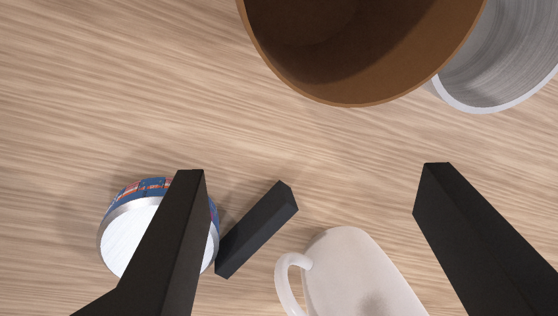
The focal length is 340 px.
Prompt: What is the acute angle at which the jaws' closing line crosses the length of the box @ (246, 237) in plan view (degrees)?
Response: Roughly 46 deg

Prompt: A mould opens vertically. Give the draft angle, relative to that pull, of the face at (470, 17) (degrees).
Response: Roughly 0 deg

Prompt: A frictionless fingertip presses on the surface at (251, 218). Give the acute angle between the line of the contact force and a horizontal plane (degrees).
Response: Roughly 0 deg

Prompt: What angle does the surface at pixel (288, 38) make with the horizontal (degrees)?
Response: Roughly 0 deg

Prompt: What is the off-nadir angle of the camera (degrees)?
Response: Roughly 29 deg

